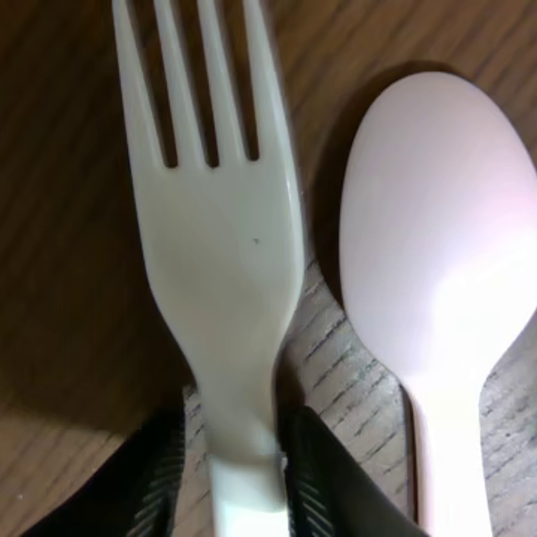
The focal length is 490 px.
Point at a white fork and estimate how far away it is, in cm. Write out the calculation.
Position in the image: (218, 214)
Edge pixels: (148, 274), (303, 253)
Size in the image = sqrt((303 - 148)**2 + (274 - 253)**2) = 156 px
True size ~ 2.6 cm
Depth = focal length * true size / size in the image = 490 * 2.6 / 156 = 8.2 cm
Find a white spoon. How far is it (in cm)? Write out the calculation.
Position in the image: (443, 214)
Edge pixels: (345, 305), (536, 305)
Size in the image = 536 - 345 = 191 px
True size ~ 3.1 cm
Depth = focal length * true size / size in the image = 490 * 3.1 / 191 = 8.0 cm
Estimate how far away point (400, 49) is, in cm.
7.2
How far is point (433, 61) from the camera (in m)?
0.07
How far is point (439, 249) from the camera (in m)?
0.08
